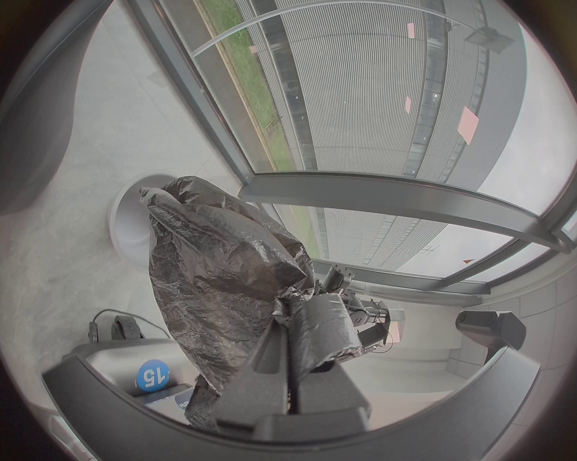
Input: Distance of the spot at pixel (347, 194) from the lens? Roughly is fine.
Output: 64 centimeters
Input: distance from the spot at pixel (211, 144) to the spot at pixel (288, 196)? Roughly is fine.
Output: 43 centimeters
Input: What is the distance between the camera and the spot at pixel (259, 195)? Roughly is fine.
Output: 78 centimeters
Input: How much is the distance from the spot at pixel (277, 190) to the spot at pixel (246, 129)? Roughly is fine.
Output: 32 centimeters
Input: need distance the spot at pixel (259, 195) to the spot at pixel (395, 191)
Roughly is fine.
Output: 63 centimeters
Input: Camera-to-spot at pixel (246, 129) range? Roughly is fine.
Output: 62 centimeters
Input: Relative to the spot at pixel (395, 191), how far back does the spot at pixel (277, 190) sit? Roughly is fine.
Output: 17 centimeters
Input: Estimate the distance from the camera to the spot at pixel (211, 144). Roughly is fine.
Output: 61 centimeters
